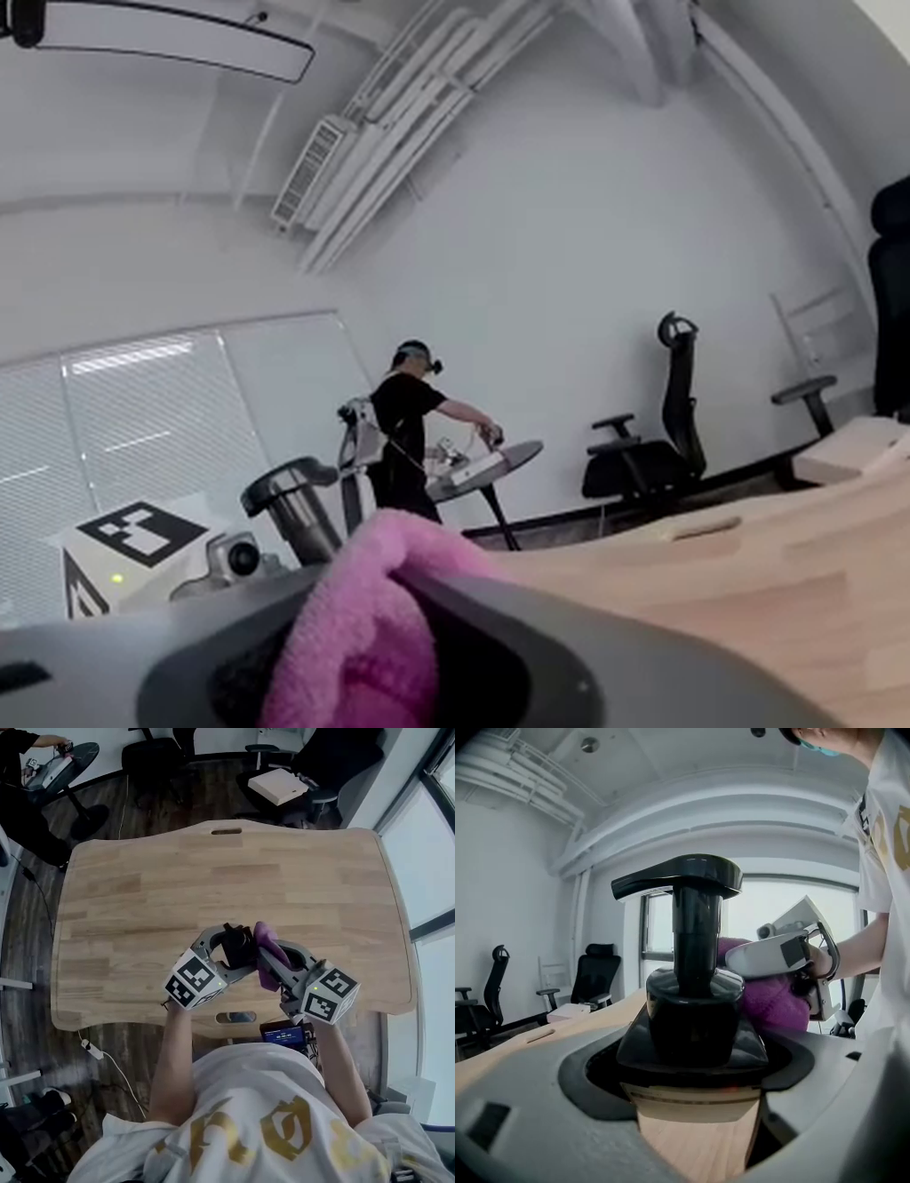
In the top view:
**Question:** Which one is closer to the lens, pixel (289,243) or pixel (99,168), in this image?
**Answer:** Pixel (99,168), I think.

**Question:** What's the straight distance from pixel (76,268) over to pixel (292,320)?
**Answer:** That's roughly 1.64 m.

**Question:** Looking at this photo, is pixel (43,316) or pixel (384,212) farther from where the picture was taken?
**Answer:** The more distant is pixel (384,212).

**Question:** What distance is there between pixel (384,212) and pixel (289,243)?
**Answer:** Just about 0.90 m.

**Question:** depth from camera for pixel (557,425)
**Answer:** 2.35 m from the camera.

